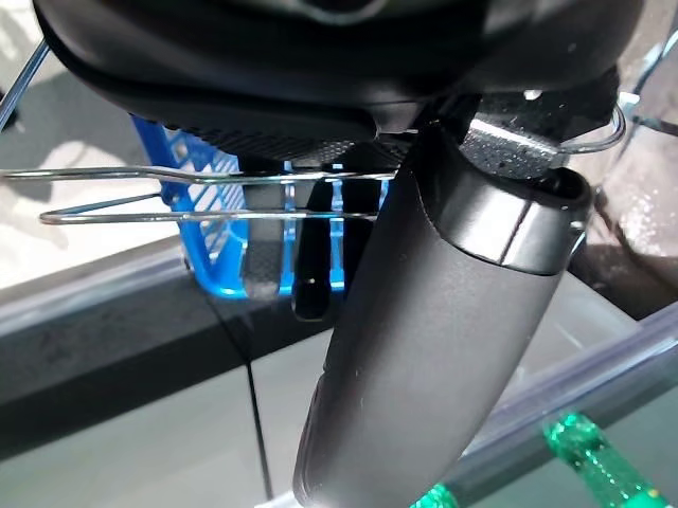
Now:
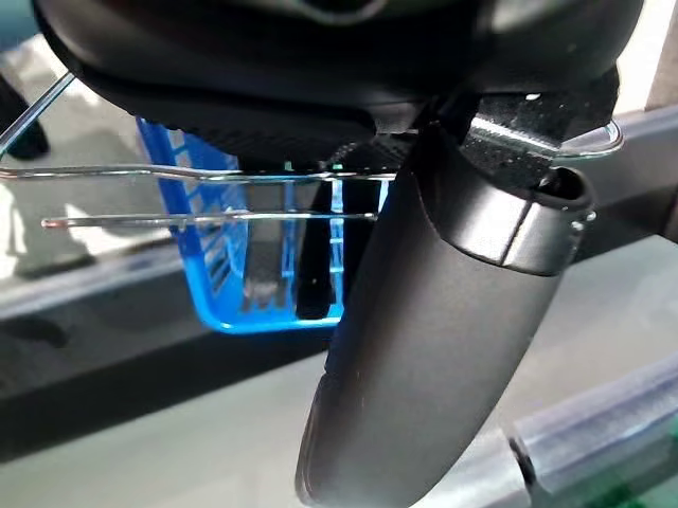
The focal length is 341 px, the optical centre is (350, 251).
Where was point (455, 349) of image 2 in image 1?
moved
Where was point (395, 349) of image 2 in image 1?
moved
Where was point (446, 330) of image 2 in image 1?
moved
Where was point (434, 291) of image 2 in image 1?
moved
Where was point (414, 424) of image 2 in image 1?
moved
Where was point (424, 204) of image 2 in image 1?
on the gripper
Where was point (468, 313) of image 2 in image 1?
moved
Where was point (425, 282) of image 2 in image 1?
moved
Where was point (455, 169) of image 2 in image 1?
on the gripper
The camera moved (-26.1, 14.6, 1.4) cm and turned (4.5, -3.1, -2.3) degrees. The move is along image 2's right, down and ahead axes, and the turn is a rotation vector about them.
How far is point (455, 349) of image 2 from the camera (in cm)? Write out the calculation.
In image 1: it moved, so can't triangulate
Depth by eye: about 6.9 cm
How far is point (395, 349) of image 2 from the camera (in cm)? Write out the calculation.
In image 1: it moved, so can't triangulate
Depth by eye: about 7.2 cm
